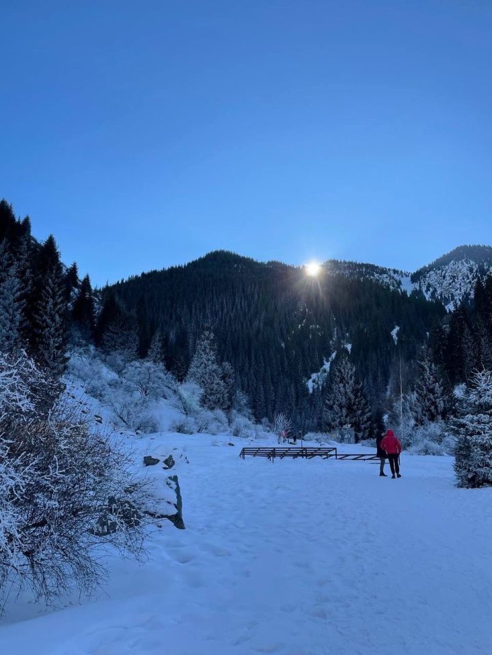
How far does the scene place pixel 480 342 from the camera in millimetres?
52656

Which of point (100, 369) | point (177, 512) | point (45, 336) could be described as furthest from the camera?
point (100, 369)

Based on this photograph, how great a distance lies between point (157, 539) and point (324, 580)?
325cm

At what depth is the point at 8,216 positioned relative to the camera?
52.9 meters

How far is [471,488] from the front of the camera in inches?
498

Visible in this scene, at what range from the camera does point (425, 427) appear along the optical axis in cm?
3878

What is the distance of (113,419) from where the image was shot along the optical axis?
31.2m

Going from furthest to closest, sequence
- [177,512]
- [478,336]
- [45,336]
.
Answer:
[478,336], [45,336], [177,512]

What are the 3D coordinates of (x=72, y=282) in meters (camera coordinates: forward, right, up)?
(64.62, -30.19, 7.77)

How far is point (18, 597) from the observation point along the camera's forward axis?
4387mm

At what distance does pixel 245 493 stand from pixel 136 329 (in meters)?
48.2

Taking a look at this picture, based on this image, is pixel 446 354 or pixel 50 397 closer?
pixel 50 397

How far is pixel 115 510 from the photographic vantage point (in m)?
5.79

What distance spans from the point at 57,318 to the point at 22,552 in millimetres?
33614

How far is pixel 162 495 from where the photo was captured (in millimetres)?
8242

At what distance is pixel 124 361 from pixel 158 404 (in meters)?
9.98

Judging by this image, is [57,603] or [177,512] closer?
[57,603]

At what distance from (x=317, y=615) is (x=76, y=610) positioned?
2730 mm

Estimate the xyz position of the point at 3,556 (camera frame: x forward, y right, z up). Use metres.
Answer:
(3.81, -2.49, -2.35)

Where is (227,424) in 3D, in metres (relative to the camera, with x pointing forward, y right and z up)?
(47.81, -2.41, -12.42)

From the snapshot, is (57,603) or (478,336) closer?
(57,603)

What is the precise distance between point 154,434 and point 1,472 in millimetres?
29117

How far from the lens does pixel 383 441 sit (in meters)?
15.7
